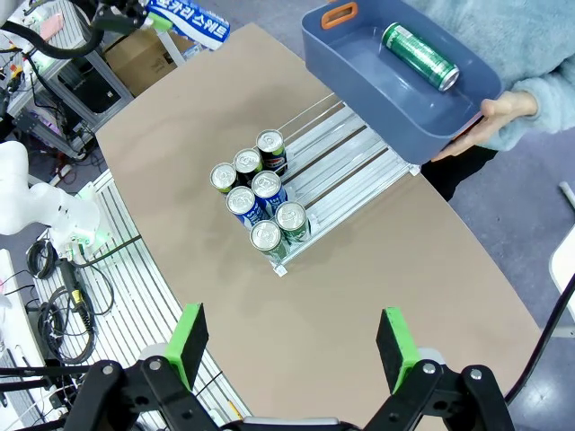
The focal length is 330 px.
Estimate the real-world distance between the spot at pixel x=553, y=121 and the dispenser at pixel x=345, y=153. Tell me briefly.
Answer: Somewhere around 44.6 centimetres.
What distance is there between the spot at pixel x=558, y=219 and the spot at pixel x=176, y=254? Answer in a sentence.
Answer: I get 196.4 centimetres.
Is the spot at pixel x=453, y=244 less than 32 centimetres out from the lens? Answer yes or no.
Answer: No
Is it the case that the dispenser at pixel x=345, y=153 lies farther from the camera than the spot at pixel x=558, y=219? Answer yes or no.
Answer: No
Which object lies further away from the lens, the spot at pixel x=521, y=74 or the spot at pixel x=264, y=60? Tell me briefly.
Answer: the spot at pixel x=264, y=60
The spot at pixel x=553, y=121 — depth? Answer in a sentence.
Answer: I'd say 38.2 centimetres.
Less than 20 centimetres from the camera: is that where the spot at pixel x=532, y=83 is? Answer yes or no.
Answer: No
